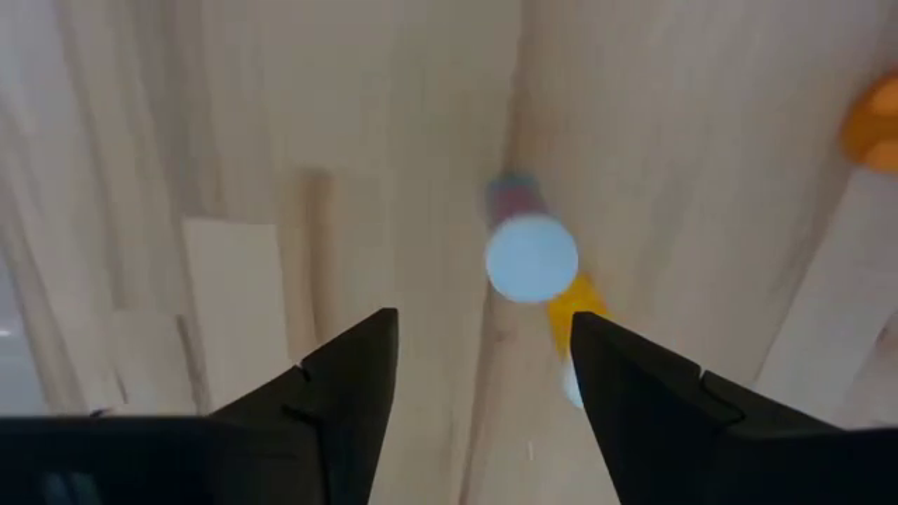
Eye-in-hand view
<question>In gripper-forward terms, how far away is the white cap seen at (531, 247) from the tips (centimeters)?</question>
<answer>2.1</answer>
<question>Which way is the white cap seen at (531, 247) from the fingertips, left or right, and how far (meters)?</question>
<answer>right by 0.011</answer>
